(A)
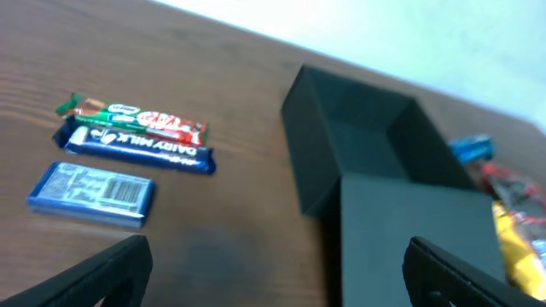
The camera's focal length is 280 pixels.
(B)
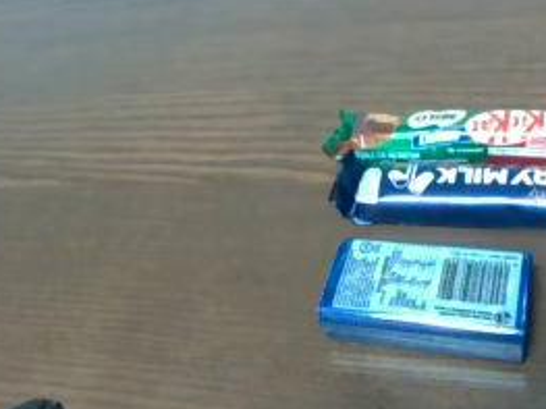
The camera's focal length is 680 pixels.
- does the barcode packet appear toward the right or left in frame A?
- Left
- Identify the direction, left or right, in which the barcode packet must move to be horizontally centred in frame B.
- Left
